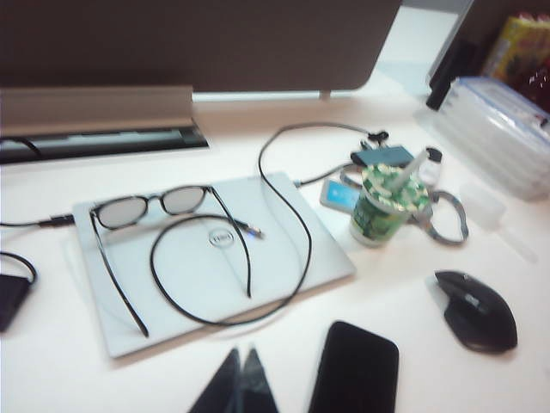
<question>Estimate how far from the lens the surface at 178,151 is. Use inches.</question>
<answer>24.2 inches.</answer>
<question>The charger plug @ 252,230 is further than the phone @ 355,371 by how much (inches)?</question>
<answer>4.1 inches.</answer>
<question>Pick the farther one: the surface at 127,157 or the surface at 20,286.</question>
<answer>The surface at 127,157.</answer>
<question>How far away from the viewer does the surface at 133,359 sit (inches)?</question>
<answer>14.5 inches.</answer>
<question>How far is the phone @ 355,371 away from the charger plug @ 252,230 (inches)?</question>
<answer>8.2 inches.</answer>
